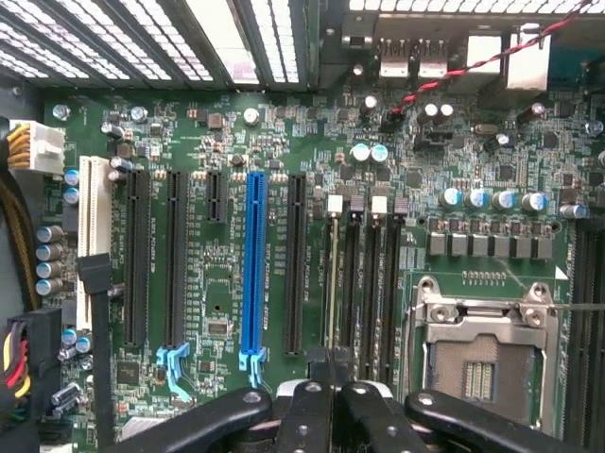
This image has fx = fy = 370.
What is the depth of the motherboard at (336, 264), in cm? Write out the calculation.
True size ≈ 27.1 cm
Edges: (49, 271), (577, 259)
Apparent size = √((577 - 49)² + (271 - 259)²) = 528 px
Distance = focal length · true size / apparent size = 370 · 27.1 / 528 = 19.0 cm
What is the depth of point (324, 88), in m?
0.189
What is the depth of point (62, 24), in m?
0.130
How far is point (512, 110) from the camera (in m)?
0.185
